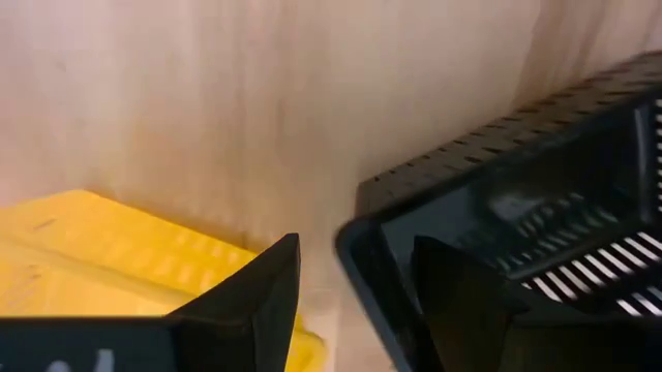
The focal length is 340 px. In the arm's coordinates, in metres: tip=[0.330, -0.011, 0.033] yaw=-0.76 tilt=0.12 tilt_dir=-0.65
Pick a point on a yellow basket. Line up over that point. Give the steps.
Yellow basket: pixel (86, 247)
Going straight down, the gripper lands at: (341, 198)
Offset right in the image ≈ -0.086 m
Offset up in the image ≈ 0.003 m
Image right, in the arm's axes = (cos(yaw), sin(yaw)) = (cos(-0.76), sin(-0.76)) = (0.725, -0.689)
Image up, in the arm's axes = (-sin(yaw), cos(yaw)) = (0.689, 0.725)
Move = offset right × image right + offset up × image up = -0.086 × (0.725, -0.689) + 0.003 × (0.689, 0.725) = (-0.060, 0.061) m
Goal = tip + move = (0.330, -0.011) + (-0.060, 0.061) = (0.270, 0.050) m
Length of the move = √((-0.060)² + 0.061²) = 0.086 m
Lined up before the move (within 0.02 m)? 0.086 ≥ 0.02, so no
